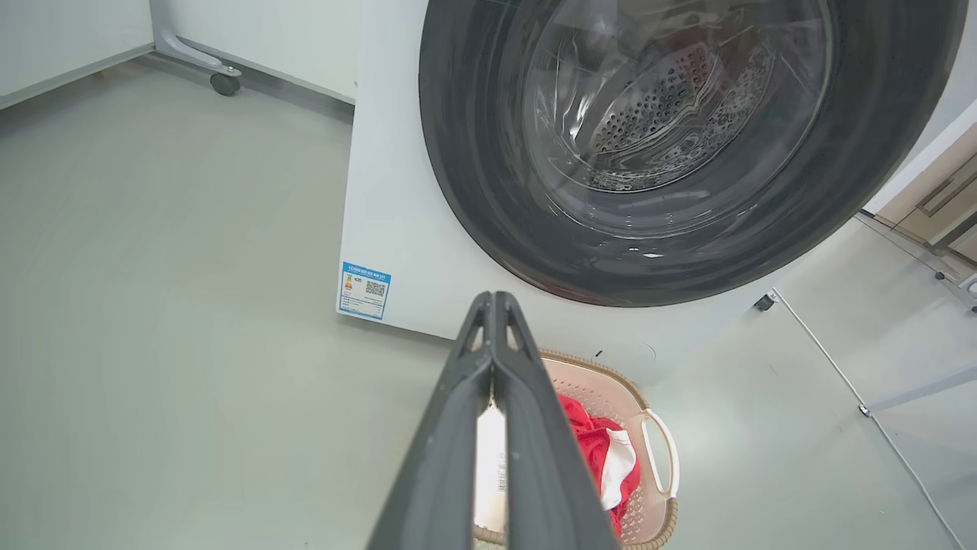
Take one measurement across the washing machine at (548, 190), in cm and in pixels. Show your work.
True size ≈ 60.9 cm
Endpoints: (346, 190), (875, 190)
Apparent size = 875 − 346 = 529 px
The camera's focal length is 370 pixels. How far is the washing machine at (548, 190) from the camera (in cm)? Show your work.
Depth = focal length × true size ÷ apparent size = 370 × 60.9 ÷ 529 = 42.6 cm
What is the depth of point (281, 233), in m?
0.662
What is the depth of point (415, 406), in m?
0.565
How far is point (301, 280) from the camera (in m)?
0.618
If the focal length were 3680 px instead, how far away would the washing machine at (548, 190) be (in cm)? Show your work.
Depth = focal length × true size ÷ apparent size = 3680 × 60.9 ÷ 529 = 423.7 cm
